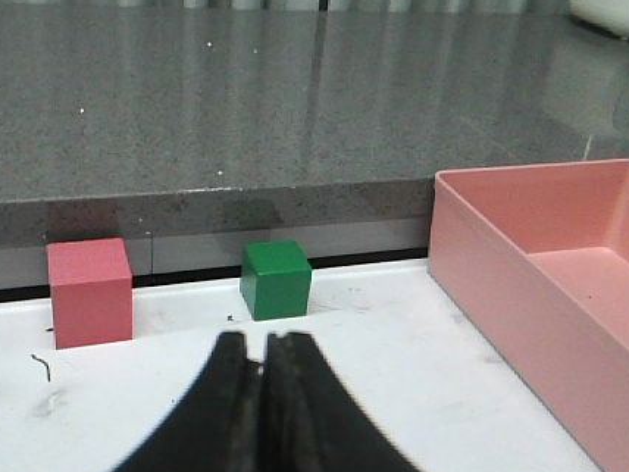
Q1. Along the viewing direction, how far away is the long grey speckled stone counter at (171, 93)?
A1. 0.805 m.

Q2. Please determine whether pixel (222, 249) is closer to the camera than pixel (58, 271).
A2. No.

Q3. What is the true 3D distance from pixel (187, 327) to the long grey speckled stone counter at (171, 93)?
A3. 0.322 m.

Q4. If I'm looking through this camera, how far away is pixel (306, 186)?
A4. 0.640 m.

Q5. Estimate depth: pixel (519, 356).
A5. 0.575 m.

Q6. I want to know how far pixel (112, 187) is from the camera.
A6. 0.594 m.

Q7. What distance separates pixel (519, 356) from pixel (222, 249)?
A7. 0.265 m.

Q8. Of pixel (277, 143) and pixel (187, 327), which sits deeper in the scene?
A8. Pixel (277, 143).

